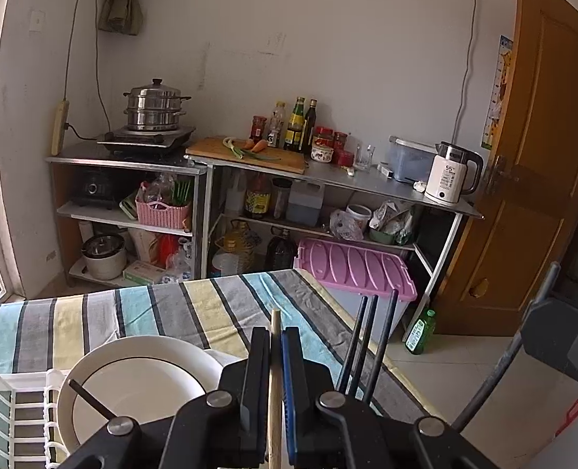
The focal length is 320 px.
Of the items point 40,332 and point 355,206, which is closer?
point 40,332

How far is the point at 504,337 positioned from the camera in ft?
5.27

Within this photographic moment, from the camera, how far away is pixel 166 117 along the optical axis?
119.5 cm

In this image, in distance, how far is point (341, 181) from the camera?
115.5cm

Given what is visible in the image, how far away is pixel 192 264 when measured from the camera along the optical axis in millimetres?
1293

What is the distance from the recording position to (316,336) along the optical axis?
431mm

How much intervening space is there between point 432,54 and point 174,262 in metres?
1.62

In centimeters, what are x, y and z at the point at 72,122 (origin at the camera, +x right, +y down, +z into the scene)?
(-97.2, -53.2, 114.3)

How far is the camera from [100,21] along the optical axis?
41.91 inches

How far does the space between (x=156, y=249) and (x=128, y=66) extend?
0.97 metres

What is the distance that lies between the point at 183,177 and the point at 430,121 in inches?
47.79

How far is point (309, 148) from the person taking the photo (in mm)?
1462

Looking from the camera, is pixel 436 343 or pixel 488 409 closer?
pixel 488 409

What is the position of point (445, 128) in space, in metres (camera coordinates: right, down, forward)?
(0.815, -0.561, 1.452)

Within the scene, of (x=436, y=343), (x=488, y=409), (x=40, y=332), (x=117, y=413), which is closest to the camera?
(x=117, y=413)

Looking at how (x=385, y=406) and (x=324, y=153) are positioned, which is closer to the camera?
(x=385, y=406)

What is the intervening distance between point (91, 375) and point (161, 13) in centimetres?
165.8

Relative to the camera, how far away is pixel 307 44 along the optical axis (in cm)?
132.0

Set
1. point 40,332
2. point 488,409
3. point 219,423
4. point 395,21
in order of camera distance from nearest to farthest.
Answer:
point 219,423, point 40,332, point 488,409, point 395,21

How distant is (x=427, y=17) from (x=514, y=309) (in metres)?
1.68

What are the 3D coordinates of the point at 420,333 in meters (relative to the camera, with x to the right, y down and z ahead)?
(0.618, 0.455, 1.354)

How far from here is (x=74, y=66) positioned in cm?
102.1

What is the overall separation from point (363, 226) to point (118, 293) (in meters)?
1.26
